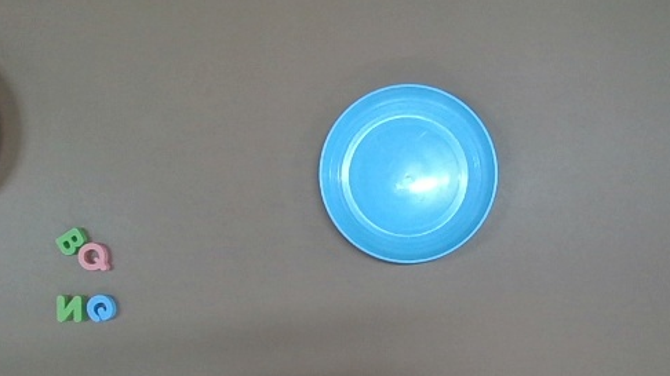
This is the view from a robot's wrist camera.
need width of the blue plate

19.7 centimetres

